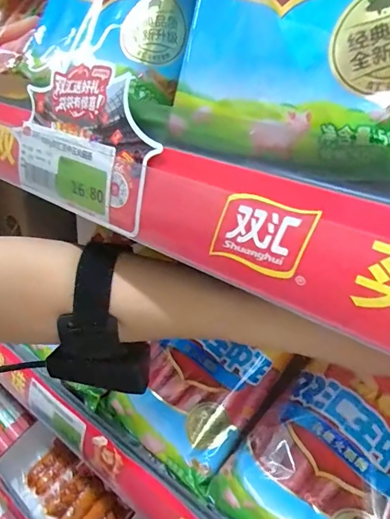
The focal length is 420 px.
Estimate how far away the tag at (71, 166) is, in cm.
23.3
